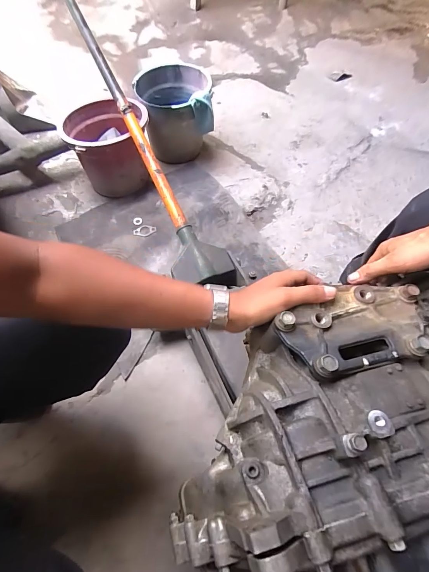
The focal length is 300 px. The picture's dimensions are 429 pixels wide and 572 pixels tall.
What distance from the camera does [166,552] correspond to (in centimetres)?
57.8

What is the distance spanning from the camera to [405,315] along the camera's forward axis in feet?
1.267

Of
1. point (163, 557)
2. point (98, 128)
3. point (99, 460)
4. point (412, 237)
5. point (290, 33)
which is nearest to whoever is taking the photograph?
point (412, 237)

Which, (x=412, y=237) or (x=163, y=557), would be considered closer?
(x=412, y=237)

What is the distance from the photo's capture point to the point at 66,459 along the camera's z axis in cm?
65.4

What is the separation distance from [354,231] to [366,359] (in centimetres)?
80.6

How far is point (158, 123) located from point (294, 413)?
1011 millimetres

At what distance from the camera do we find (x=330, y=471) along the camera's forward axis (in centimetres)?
28.5

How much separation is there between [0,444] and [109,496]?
28.9 centimetres

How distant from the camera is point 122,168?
965 mm

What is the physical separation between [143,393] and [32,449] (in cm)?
27.6

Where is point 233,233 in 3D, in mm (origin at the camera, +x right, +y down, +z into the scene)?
(54, -166, 998)

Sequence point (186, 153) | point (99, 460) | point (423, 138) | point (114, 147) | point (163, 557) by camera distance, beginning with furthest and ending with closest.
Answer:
point (423, 138), point (186, 153), point (114, 147), point (99, 460), point (163, 557)

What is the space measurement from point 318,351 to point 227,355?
1.154 feet

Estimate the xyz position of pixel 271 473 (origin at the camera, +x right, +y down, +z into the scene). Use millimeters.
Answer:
(53, 182, 293)

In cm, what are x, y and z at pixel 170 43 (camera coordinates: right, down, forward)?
(-26.3, -137.0, 174.8)

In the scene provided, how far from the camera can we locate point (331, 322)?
365mm

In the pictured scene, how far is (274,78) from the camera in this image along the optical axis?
1734mm

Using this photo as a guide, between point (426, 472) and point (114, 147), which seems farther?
point (114, 147)

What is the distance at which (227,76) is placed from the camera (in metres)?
1.638

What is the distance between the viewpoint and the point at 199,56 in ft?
5.709

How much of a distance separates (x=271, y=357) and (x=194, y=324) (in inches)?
4.34

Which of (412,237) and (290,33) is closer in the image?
(412,237)
